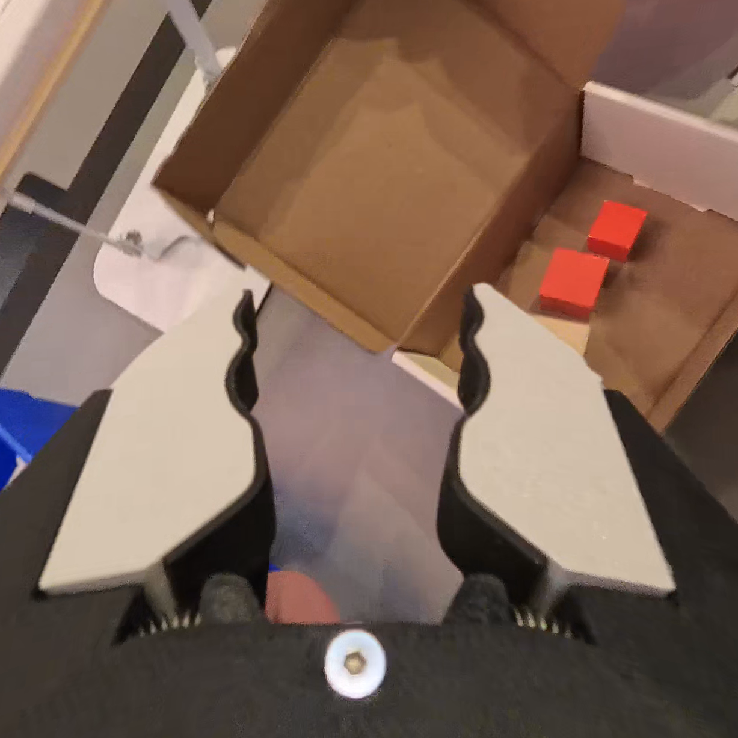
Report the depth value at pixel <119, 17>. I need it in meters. 0.435 m
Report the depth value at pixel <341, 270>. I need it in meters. 0.219 m
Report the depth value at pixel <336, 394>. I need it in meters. 0.295 m
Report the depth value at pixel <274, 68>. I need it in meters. 0.178 m
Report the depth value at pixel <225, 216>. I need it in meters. 0.207 m
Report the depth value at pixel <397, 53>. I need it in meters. 0.200 m
